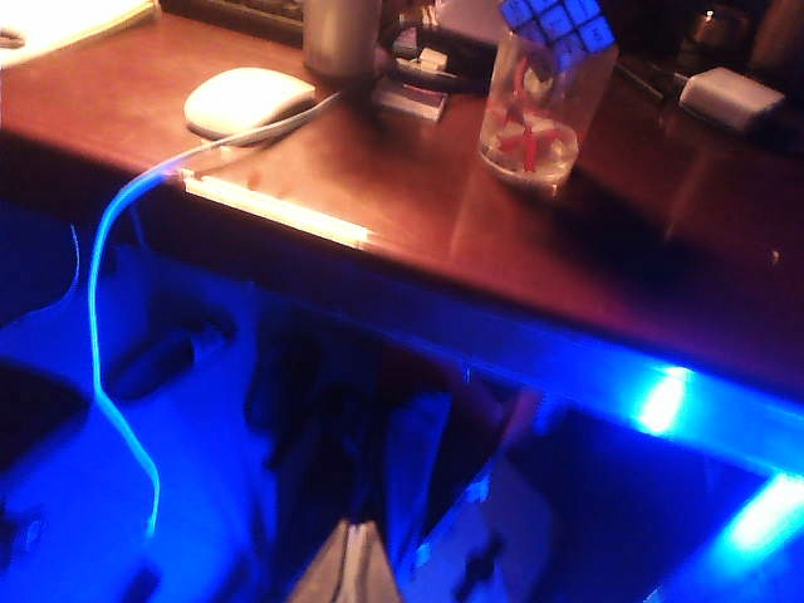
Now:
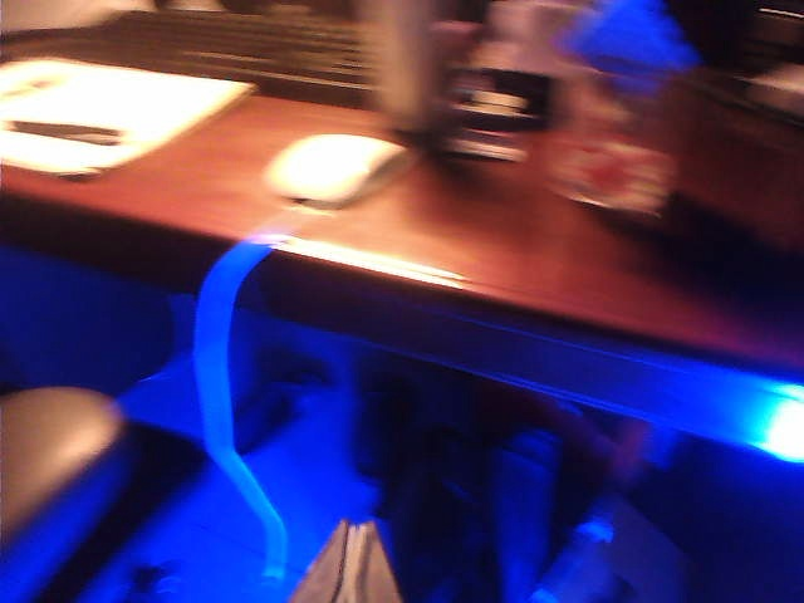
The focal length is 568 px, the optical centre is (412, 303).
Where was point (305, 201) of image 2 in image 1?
[207, 134]
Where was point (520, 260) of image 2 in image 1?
[427, 222]
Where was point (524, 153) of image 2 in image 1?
[440, 112]
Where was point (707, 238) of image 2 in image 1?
[605, 218]
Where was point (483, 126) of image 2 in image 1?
[403, 78]
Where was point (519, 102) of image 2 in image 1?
[444, 60]
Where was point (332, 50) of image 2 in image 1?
out of view
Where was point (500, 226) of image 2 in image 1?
[411, 185]
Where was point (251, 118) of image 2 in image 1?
[159, 38]
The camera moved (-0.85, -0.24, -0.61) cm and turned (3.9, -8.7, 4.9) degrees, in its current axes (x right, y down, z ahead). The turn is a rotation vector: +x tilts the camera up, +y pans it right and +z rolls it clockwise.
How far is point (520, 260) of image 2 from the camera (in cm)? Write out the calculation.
Match in image 1: (427, 222)
Lens distortion: small
Corrected for the turn = (427, 222) rotated by (-3.9, 8.7, -4.9) degrees = (508, 256)
Parallax in x = 508 − 520 = -12 px
Pixels from centre = 508 − 412 = 96 px
Depth = (focal length × move right − pixels from centre × move ahead) ÷ parallax = (568 × (-0.85) − 96 × (-0.61)) ÷ (-12) = (-482.8 − (-58.56)) ÷ (-12) = -424.24 ÷ (-12) = 35.4 cm
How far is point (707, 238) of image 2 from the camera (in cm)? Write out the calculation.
Match in image 1: (605, 218)
Lens distortion: small
Corrected for the turn = (605, 218) rotated by (-3.9, 8.7, -4.9) degrees = (698, 232)
Parallax in x = 698 − 707 = -9 px, too small to triangulate
Depth by eye ≈ 38.1 cm
